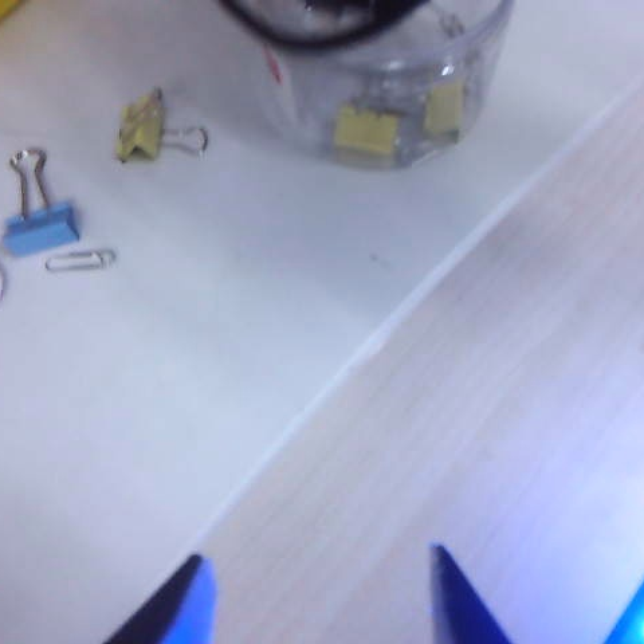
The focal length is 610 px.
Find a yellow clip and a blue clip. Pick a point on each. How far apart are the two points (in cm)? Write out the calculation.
Yellow clip: pixel (364, 130), depth: about 26.8 cm
Blue clip: pixel (44, 228), depth: about 24.5 cm
Offset in the image plane: about 13.6 cm
Depth offset = 26.8 - 24.5 = 2.3 cm
Straight-line distance = sqrt(offset in the image plane^2 + depth offset^2) = sqrt(13.6^2 + 2.3^2) = 13.8 cm
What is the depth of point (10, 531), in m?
0.218
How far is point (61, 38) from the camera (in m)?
0.282
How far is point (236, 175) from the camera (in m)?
0.264
